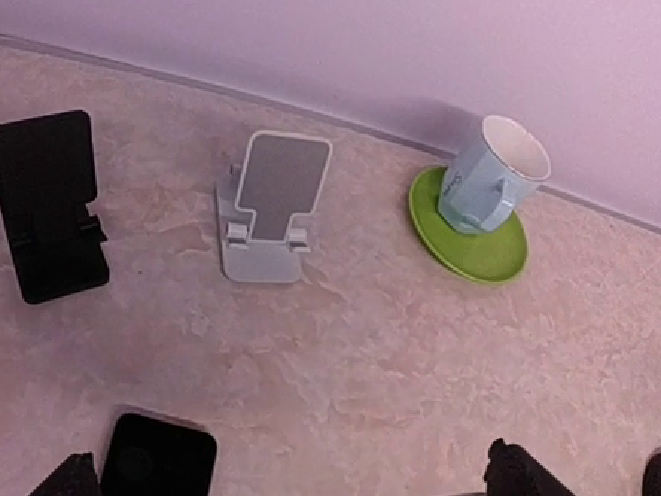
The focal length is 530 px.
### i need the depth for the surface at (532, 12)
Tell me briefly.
48.8 centimeters.

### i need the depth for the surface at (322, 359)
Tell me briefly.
41.1 centimeters.

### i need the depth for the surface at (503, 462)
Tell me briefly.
9.1 centimeters.

